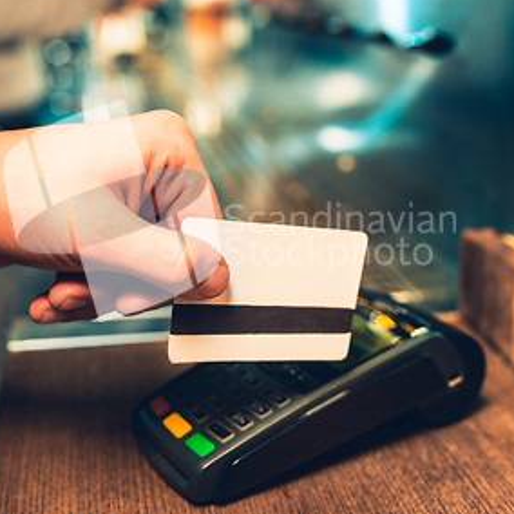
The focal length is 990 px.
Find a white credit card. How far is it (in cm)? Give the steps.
Pixel: (272, 295)
Opposite edges: (171, 330), (362, 263)
Apparent size = √((362 − 171)² + (330 − 263)²) = 202 px
Actual size ≈ 8.7 cm
Depth = focal length × actual size ÷ apparent size = 990 × 8.7 ÷ 202 = 42.6 cm
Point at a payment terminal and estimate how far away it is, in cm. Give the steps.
Pixel: (306, 400)
Opposite edges: (143, 451), (476, 346)
Apparent size = √((476 − 143)² + (451 − 346)²) = 349 px
Actual size ≈ 16.1 cm
Depth = focal length × actual size ÷ apparent size = 990 × 16.1 ÷ 349 = 45.7 cm
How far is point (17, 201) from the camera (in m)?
0.420
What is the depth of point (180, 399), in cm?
47.5
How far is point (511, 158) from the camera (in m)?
0.669
